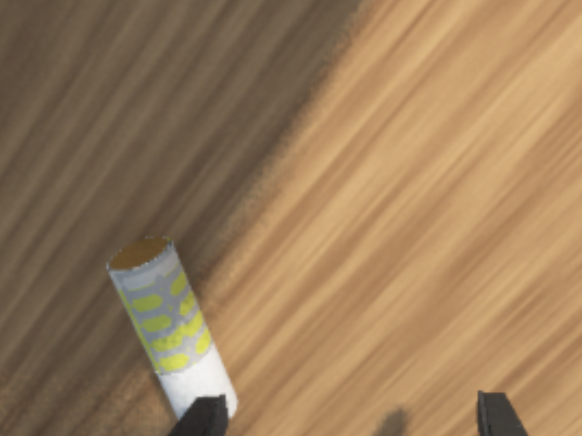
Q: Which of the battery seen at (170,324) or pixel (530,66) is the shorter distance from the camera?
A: pixel (530,66)
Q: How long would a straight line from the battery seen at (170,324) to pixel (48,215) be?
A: approximately 0.039 metres
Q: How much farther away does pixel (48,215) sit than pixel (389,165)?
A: approximately 0.021 metres
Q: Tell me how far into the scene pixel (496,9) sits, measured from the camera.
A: approximately 0.110 metres
